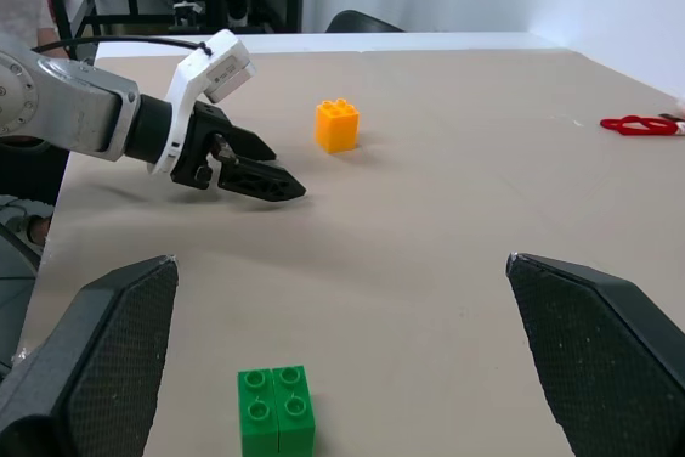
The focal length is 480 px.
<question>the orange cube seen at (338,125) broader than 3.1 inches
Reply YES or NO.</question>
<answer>NO.</answer>
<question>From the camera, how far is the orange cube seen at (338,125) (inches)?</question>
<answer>17.9 inches.</answer>
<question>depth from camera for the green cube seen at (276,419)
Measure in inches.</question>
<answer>7.6 inches.</answer>
